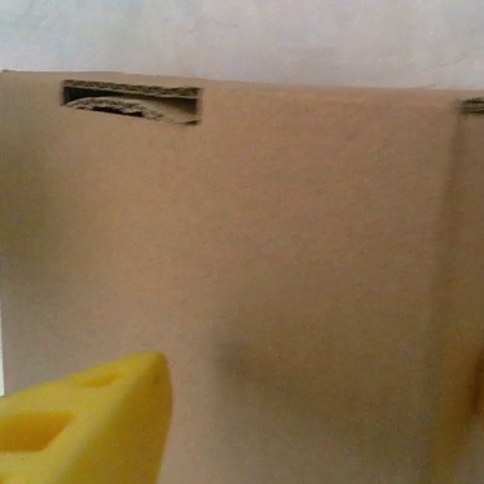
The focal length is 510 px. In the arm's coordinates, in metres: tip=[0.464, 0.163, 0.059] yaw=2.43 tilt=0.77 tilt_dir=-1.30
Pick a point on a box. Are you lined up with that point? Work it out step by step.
Box: at (245, 262)
Going straight down, the gripper lands at: (324, 377)
Gap right in the image ≈ -0.010 m
Gap up in the image ≈ 0.021 m
Image right, in the arm's axes = (cos(yaw), sin(yaw)) = (cos(2.43), sin(2.43)) = (-0.757, 0.653)
Image up, in the arm's axes = (-sin(yaw), cos(yaw)) = (-0.653, -0.757)
Move = gap right × image right + gap up × image up = -0.010 × (-0.757, 0.653) + 0.021 × (-0.653, -0.757) = (-0.006, -0.022) m
Target = tip + move = (0.464, 0.163) + (-0.006, -0.022) = (0.458, 0.141) m
Length of the move = √((-0.006)² + (-0.022)²) = 0.023 m
Lined up (within 0.02 m)? 0.023 ≥ 0.02, so no
